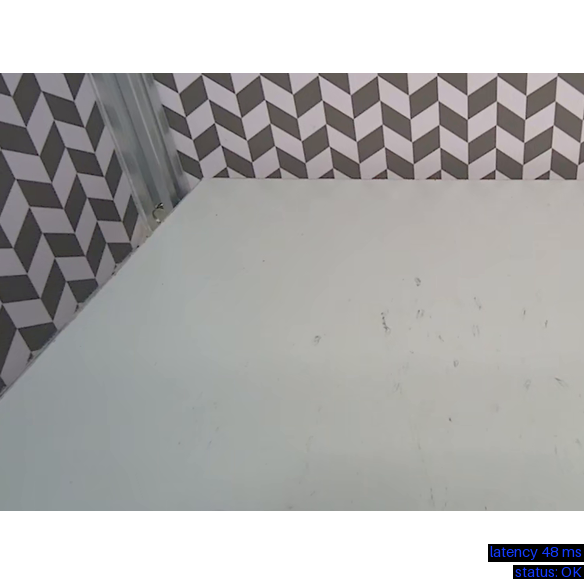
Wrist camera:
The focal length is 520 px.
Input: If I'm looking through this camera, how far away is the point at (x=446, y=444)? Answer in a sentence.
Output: It's about 26.0 centimetres away.
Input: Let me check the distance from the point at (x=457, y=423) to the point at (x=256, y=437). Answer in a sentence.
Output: I get 10.3 centimetres.
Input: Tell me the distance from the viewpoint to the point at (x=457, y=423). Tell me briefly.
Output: Somewhere near 26.7 centimetres.
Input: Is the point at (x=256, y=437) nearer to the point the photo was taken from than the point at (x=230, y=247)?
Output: Yep
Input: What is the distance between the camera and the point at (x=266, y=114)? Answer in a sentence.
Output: I'd estimate 49.2 centimetres.
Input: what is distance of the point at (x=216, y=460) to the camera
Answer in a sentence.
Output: The camera is 28.9 centimetres from the point at (x=216, y=460).
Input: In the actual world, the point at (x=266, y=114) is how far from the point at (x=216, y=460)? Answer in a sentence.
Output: That's roughly 30.6 centimetres.
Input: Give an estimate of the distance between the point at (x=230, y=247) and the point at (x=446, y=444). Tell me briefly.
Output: 23.1 centimetres
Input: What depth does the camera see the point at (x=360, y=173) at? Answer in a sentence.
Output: The point at (x=360, y=173) sits about 49.8 centimetres away.
